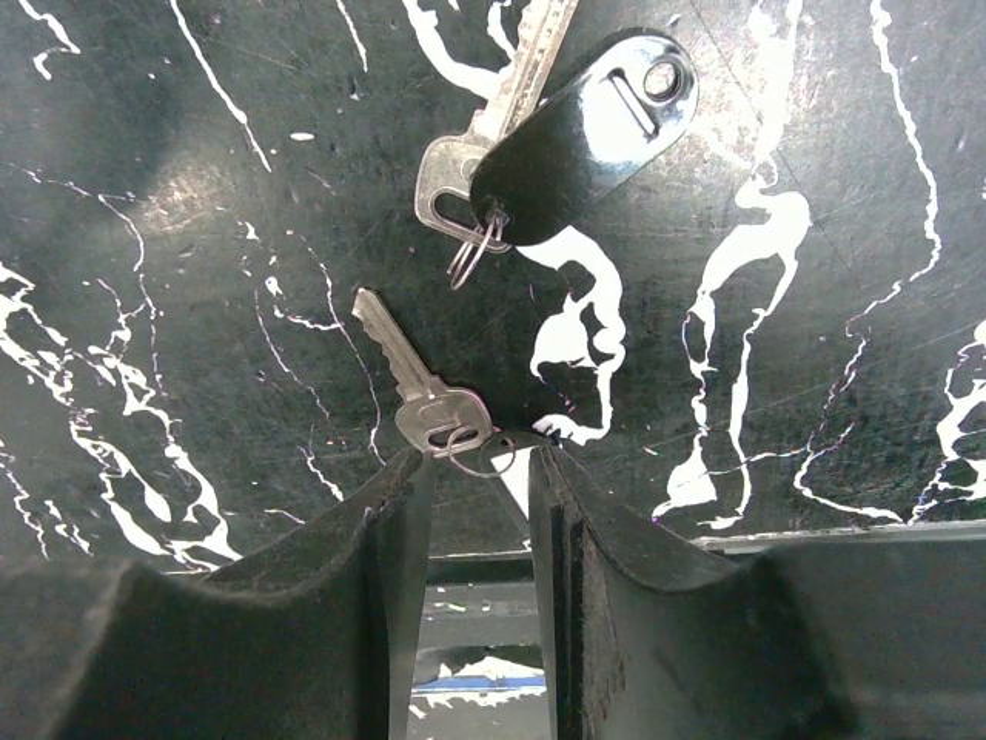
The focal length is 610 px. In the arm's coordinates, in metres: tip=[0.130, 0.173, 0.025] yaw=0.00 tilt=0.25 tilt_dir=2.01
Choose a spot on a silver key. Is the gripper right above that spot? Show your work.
Silver key: pixel (436, 412)
Spot straight below the gripper: (467, 412)
Offset right in the picture ≈ -0.008 m
Offset up in the picture ≈ -0.001 m
Picture right, in the arm's axes = (cos(yaw), sin(yaw)) = (cos(0.00), sin(0.00)) = (1.000, 0.000)
Picture up, in the arm's axes = (-sin(yaw), cos(yaw)) = (0.000, 1.000)
Move = offset right * picture right + offset up * picture up = -0.008 * (1.000, 0.000) + (-0.001) * (0.000, 1.000) = (-0.008, -0.001) m
Goal = tip + move = (0.130, 0.173) + (-0.008, -0.001) = (0.122, 0.172) m
Distance to move = sqrt((-0.008)^2 + (-0.001)^2) = 0.008 m
Lined up (within 0.02 m)? 0.008 < 0.02, so yes
